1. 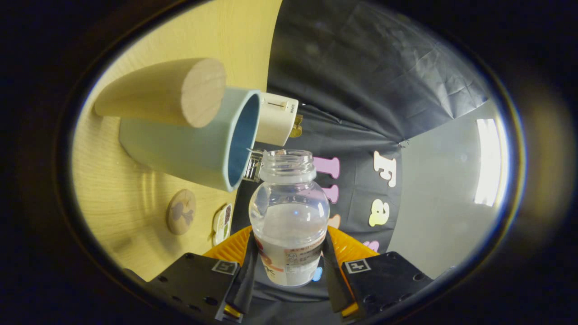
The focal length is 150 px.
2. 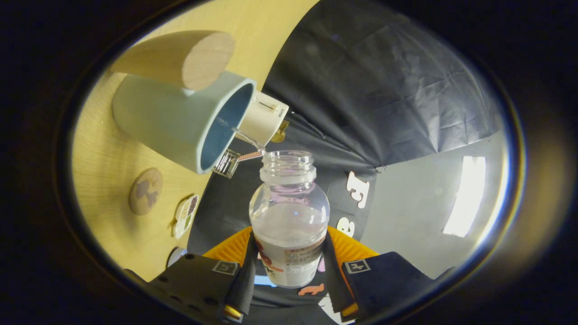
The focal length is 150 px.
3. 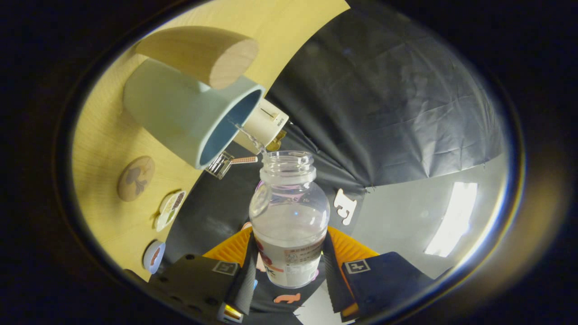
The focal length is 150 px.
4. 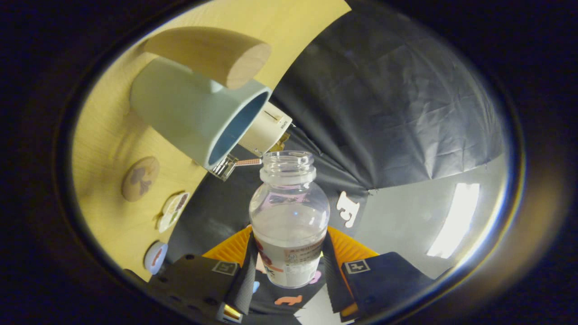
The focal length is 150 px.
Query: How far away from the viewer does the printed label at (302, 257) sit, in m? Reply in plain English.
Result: The camera is 0.096 m from the printed label at (302, 257).
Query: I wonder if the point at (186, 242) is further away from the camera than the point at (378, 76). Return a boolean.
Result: False
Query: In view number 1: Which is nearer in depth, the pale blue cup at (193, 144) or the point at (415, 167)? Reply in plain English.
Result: Looks like the pale blue cup at (193, 144).
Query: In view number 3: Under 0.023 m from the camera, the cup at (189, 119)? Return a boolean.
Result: False
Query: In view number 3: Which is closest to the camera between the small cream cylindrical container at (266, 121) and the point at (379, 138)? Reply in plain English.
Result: It's the small cream cylindrical container at (266, 121).
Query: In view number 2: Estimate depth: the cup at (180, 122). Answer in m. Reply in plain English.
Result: Depth: 0.045 m.
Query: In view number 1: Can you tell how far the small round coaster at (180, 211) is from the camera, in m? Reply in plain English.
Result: 0.145 m or so.
